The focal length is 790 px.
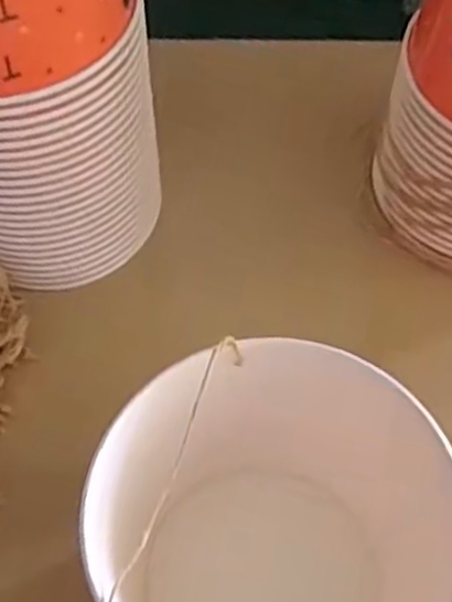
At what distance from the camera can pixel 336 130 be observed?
67.8 cm

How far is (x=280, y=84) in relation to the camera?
2.210ft

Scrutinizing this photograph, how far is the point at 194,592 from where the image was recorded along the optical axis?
44.2 centimetres

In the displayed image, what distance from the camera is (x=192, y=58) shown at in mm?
651

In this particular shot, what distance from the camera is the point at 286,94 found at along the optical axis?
67.4 cm

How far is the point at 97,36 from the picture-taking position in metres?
0.419

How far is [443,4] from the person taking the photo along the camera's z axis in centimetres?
46.4

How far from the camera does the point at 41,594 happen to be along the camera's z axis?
46.0 cm

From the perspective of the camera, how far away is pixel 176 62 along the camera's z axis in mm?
644
